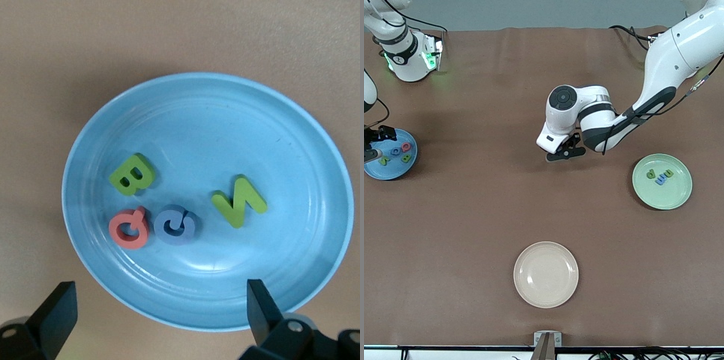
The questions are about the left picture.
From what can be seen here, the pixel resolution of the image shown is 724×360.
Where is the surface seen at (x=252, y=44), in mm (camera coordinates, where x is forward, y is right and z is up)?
(177, 44, 83)

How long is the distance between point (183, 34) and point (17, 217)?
0.204m

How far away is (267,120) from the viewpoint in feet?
0.596

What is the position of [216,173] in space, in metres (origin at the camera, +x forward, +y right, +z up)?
(0.204, 0.026, 0.004)

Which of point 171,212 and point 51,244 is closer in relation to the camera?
point 171,212

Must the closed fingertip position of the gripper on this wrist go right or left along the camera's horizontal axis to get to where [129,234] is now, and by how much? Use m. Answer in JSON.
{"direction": "left", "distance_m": 0.031}

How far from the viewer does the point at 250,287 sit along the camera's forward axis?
139 millimetres

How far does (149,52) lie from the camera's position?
0.187m

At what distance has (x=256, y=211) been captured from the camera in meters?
0.210

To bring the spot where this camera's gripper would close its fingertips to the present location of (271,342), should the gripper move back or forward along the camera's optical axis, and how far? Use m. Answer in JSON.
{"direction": "back", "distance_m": 0.068}

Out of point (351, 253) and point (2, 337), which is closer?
point (2, 337)

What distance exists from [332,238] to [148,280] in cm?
14.5

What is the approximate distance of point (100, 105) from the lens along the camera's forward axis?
205 mm

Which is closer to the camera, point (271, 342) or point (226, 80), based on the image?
point (271, 342)

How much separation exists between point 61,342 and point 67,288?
2.4 cm

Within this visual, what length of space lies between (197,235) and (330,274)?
96 mm

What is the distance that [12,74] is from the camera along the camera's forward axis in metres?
0.207

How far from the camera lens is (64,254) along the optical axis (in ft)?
0.851

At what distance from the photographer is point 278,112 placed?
0.175m

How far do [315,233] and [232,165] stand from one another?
7.5 centimetres

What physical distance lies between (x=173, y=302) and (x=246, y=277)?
0.065 m

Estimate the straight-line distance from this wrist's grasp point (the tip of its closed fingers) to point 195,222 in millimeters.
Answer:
65

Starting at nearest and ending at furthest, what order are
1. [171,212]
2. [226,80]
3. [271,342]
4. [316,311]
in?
[271,342] < [226,80] < [171,212] < [316,311]

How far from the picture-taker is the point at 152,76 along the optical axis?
19.3 cm

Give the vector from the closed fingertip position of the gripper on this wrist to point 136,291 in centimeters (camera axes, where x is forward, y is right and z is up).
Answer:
(7.8, -2.6, -3.3)

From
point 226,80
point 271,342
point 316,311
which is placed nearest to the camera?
point 271,342

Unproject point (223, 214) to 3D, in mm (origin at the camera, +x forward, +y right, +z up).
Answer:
(209, 31, -25)
